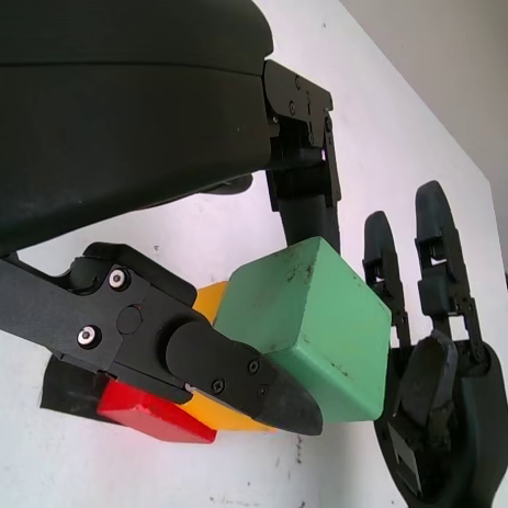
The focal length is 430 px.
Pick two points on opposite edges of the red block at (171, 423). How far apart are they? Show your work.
Actual span: about 6.0 cm
Edges: (102, 395), (213, 440)
Apparent span = sqrt((213 - 102)^2 + (440 - 395)^2) = 120 px
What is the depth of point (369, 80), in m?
0.581
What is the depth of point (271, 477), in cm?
28.9
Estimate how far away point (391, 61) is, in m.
0.657
